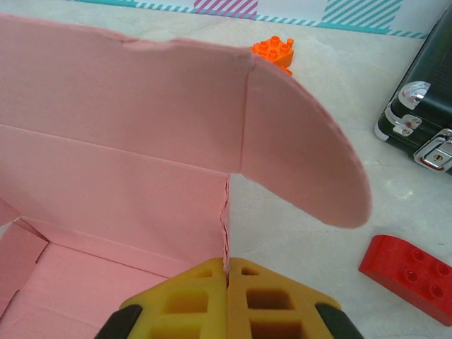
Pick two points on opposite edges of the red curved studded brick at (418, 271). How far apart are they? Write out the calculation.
Actual span: about 3.5 cm
Endpoints: (402, 297), (429, 254)
Span in pixels = sqrt((429 - 402)^2 + (297 - 254)^2) = 51 px
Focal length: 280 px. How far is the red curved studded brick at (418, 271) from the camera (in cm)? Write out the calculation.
Distance = focal length * actual span / span in pixels = 280 * 3.5 / 51 = 19.2 cm
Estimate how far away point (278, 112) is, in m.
0.064
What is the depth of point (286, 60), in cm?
30.1
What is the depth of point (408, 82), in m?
0.221
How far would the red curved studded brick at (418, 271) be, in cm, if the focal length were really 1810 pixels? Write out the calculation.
Distance = focal length * actual span / span in pixels = 1810 * 3.5 / 51 = 124.2 cm
